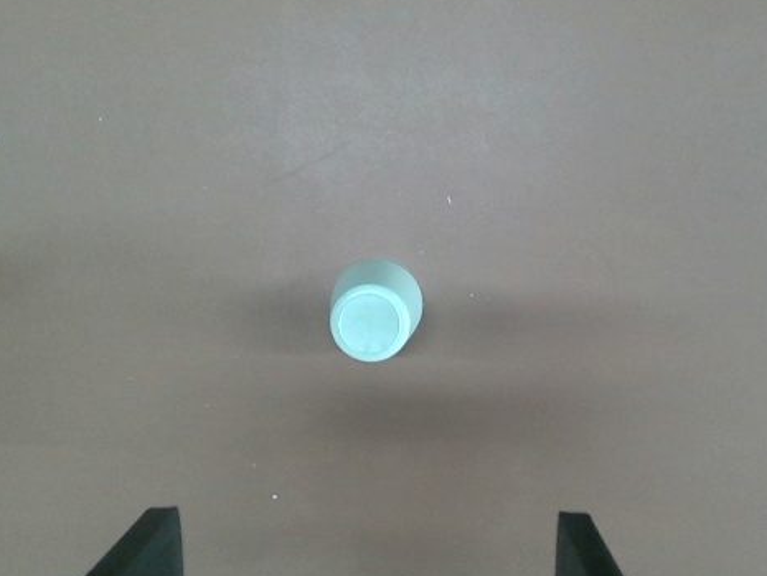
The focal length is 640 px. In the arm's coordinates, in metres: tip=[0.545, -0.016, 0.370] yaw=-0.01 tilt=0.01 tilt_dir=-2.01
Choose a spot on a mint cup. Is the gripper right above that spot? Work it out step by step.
Mint cup: pixel (373, 312)
Spot straight below the gripper: (401, 327)
Gap right in the image ≈ -0.019 m
Gap up in the image ≈ 0.011 m
Image right, in the arm's axes = (cos(yaw), sin(yaw)) = (cos(-0.01), sin(-0.01)) = (1.000, -0.010)
Image up, in the arm's axes = (-sin(yaw), cos(yaw)) = (0.010, 1.000)
Move = gap right · image right + gap up · image up = -0.019 · (1.000, -0.010) + 0.011 · (0.010, 1.000) = (-0.019, 0.011) m
Goal = tip + move = (0.545, -0.016) + (-0.019, 0.011) = (0.526, -0.005) m
Distance to move = √((-0.019)² + 0.011²) = 0.022 m
Lined up (within 0.02 m)? 0.022 ≥ 0.02, so no
